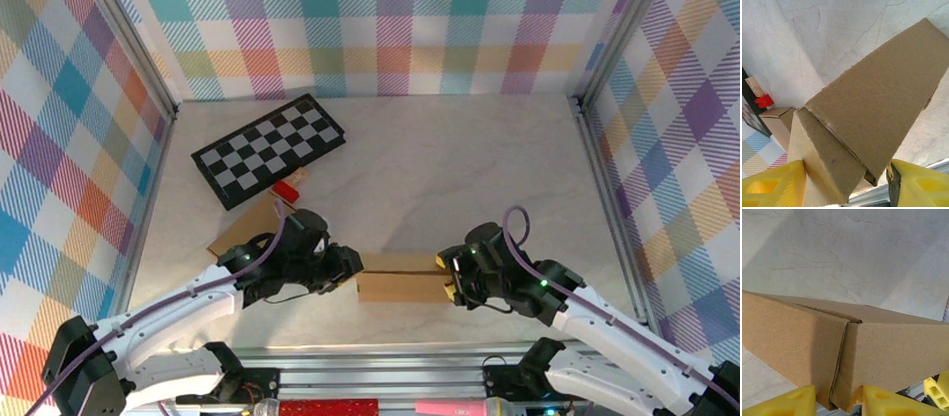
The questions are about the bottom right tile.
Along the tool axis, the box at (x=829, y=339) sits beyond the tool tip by 1.1 centimetres.
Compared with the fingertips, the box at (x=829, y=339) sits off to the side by 0.4 centimetres to the left.
